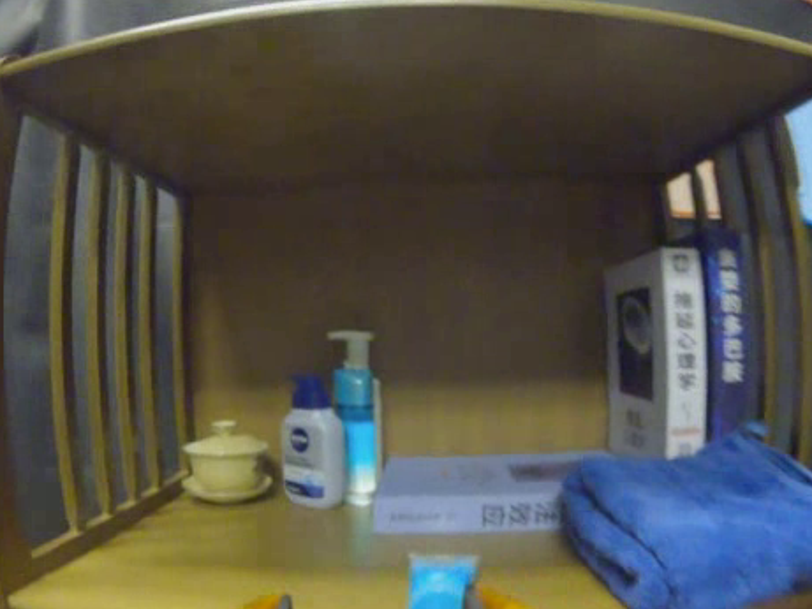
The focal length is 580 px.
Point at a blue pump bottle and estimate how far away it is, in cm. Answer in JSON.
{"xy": [354, 412], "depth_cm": 52.9}
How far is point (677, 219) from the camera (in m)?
0.570
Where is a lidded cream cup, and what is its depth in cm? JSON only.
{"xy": [226, 462], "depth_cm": 51.8}
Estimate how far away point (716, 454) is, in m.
0.358
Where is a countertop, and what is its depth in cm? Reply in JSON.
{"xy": [229, 576], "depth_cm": 35.6}
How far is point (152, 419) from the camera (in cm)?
52.5
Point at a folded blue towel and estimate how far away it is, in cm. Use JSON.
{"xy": [719, 527], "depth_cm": 25.4}
